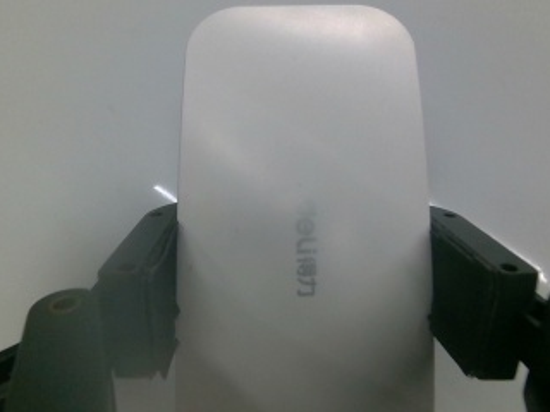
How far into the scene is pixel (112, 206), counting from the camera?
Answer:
16.2 cm
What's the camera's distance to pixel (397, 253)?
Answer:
8.6 cm
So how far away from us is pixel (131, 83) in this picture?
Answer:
17.4 cm
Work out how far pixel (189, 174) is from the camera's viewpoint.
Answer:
8.7 cm
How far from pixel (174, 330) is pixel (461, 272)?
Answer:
6.3 cm
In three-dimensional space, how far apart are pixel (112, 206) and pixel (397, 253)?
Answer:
12.6 cm
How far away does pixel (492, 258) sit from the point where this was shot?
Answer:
7.3 cm
